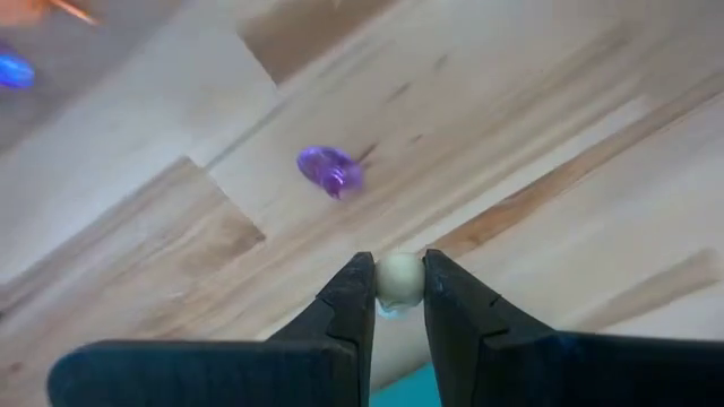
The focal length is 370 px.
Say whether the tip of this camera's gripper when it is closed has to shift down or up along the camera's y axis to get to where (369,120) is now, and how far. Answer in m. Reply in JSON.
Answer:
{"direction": "up", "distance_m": 0.050}

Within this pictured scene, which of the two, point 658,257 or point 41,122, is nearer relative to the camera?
point 41,122

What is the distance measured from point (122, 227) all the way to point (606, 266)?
0.22 metres

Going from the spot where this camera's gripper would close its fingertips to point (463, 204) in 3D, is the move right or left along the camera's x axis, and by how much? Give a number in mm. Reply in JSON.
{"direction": "right", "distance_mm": 31}

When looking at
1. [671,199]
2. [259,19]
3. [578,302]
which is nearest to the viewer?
[259,19]

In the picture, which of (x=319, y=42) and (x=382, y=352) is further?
(x=382, y=352)

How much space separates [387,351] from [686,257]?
163 mm

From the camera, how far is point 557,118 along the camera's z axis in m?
0.14

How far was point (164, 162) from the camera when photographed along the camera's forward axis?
12.6cm

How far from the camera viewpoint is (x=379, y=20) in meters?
0.12

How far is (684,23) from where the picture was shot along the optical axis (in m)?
0.13

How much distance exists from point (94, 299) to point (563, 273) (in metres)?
0.21

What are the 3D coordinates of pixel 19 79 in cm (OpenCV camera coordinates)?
(-10.1, -3.7, 10.6)

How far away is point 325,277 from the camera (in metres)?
0.16

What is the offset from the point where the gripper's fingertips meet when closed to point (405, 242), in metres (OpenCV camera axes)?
(0.008, -0.004, 0.048)

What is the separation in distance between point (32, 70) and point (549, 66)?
0.546 ft

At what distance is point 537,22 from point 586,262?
119 millimetres

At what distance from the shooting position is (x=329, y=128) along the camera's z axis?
12.9cm

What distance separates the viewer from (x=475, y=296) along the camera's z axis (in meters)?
0.07

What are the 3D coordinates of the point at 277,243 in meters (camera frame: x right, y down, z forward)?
(-0.035, 0.015, 0.149)

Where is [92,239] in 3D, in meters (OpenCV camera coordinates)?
(-0.102, 0.012, 0.136)

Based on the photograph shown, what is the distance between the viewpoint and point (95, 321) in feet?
0.51

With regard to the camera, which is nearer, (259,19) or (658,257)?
(259,19)

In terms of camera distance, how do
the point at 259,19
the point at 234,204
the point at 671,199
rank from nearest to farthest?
the point at 259,19 < the point at 234,204 < the point at 671,199

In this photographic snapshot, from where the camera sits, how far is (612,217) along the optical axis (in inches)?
6.63

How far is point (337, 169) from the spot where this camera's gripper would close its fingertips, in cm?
4.7

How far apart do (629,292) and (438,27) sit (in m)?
0.18
